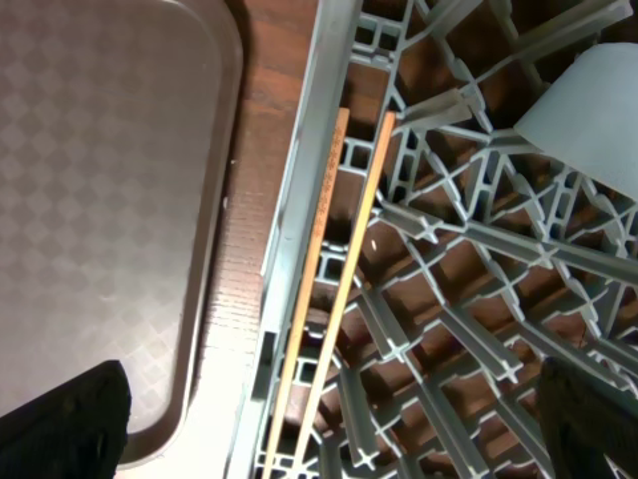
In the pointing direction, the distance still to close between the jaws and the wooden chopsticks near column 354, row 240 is 6 in.
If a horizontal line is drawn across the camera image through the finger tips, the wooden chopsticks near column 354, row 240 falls above it.
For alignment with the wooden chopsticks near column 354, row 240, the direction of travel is right.
